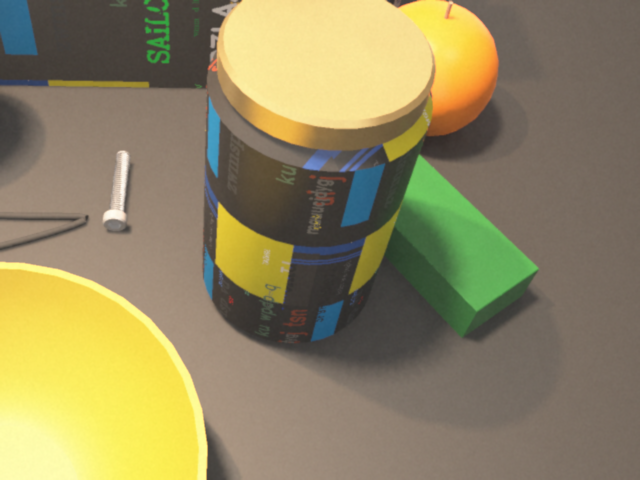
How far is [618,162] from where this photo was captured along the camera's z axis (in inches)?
19.26

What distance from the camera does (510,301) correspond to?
405mm

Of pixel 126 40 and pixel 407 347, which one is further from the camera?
pixel 126 40

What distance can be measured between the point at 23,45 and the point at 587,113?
36.2cm

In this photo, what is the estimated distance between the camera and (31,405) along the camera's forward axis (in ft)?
1.095

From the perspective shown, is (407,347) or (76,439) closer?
(76,439)

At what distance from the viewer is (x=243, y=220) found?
0.306m

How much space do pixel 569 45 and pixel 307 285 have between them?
33.9 cm

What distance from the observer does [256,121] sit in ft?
0.876

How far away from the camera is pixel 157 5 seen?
423mm

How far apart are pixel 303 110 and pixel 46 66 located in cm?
25.1

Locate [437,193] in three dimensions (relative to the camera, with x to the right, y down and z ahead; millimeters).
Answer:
(64, -25, 414)

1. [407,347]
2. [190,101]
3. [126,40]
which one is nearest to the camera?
[407,347]

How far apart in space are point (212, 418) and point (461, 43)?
0.243 m

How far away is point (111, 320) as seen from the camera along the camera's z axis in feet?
1.052

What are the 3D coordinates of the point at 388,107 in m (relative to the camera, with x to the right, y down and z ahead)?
(0.024, -0.046, 0.265)

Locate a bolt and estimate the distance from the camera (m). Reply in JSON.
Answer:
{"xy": [118, 194], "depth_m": 0.405}

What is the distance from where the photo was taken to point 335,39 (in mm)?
284
